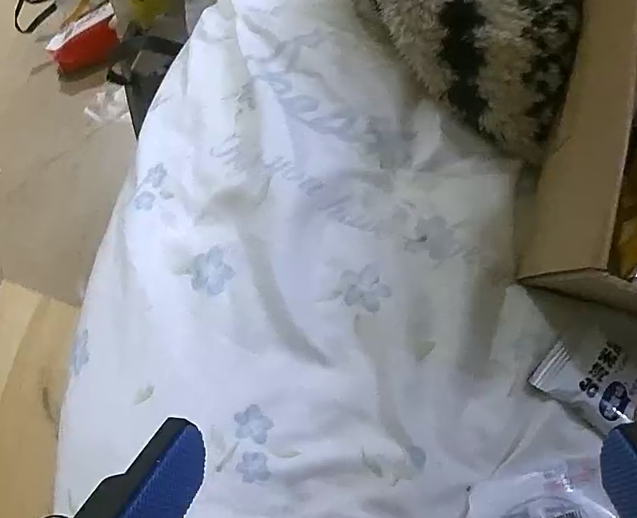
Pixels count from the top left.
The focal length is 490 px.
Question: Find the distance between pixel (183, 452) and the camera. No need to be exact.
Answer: 10 centimetres

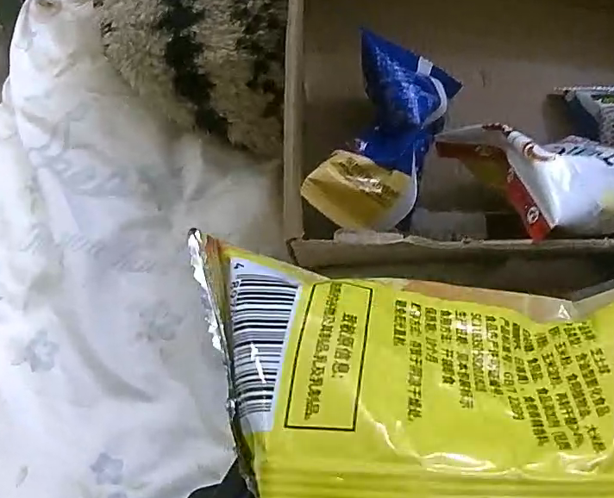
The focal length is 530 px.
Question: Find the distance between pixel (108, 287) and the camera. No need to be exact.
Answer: 26 centimetres

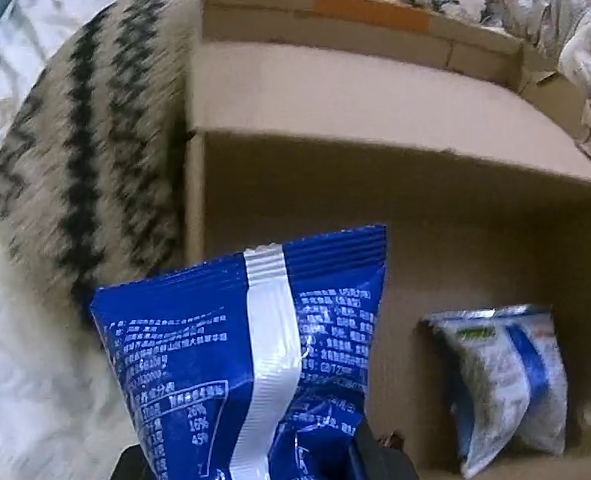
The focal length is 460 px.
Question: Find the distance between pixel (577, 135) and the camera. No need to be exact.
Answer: 31 centimetres

